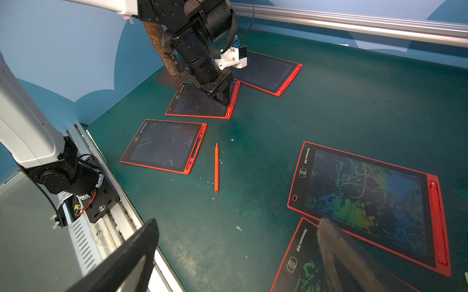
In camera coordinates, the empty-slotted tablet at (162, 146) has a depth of 18.1 inches.
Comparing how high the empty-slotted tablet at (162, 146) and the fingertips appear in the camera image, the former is higher.
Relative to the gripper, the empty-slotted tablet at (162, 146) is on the left.
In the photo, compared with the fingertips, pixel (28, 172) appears higher.
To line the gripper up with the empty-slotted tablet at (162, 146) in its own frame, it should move 8.1 inches to the left and 5.6 inches down.
